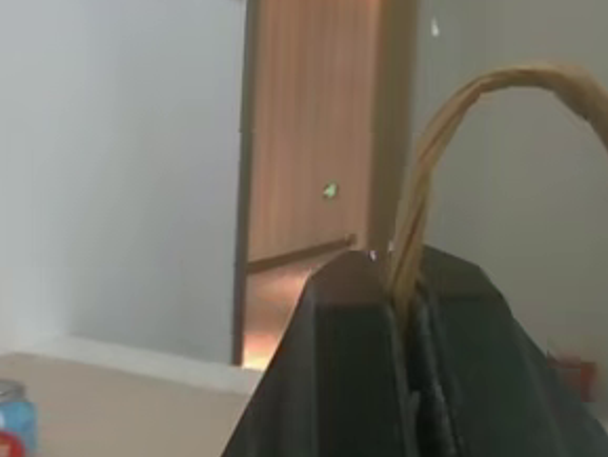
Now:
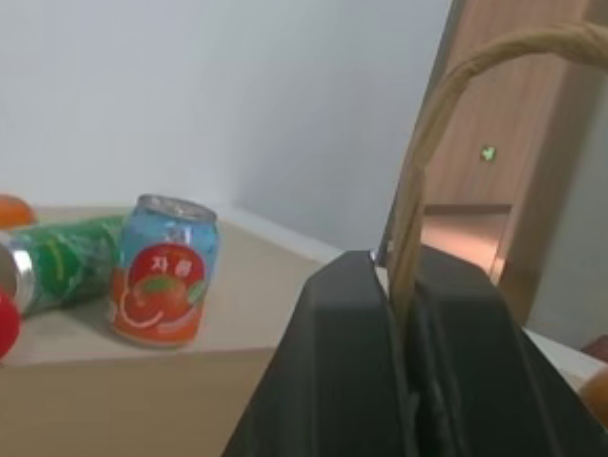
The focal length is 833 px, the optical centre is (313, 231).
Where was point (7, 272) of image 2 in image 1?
out of view
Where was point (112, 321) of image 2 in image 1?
out of view
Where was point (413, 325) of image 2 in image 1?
on the gripper
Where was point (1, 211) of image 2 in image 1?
out of view
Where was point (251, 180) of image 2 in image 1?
[79, 305]
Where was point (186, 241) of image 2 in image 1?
out of view
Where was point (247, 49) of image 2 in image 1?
[41, 181]
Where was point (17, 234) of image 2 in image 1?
out of view
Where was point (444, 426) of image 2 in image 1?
on the gripper
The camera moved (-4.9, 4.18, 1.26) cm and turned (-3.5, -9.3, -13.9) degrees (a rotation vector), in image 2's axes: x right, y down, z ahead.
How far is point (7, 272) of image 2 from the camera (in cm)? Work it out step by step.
In image 1: out of view, so can't triangulate
Depth: about 49.0 cm
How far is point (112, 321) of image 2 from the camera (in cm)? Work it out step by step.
In image 1: out of view, so can't triangulate
Depth: about 52.7 cm
